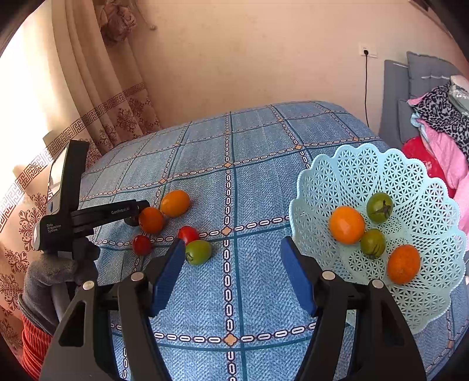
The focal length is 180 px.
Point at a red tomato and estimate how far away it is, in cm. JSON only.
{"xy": [140, 243], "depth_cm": 20.5}
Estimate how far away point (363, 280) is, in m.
0.124
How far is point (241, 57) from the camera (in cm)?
83.0
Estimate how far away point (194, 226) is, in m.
0.232
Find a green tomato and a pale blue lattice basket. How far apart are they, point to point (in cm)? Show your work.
Green tomato: pixel (198, 250), depth ≈ 18.0 cm
Pale blue lattice basket: pixel (354, 180), depth ≈ 18.9 cm
Difference across the image ≈ 20.4 cm
Depth difference = 18.9 - 18.0 = 0.9 cm
Straight-line distance = sqrt(difference across the image^2 + depth difference^2) = sqrt(20.4^2 + 0.9^2) = 20.4 cm
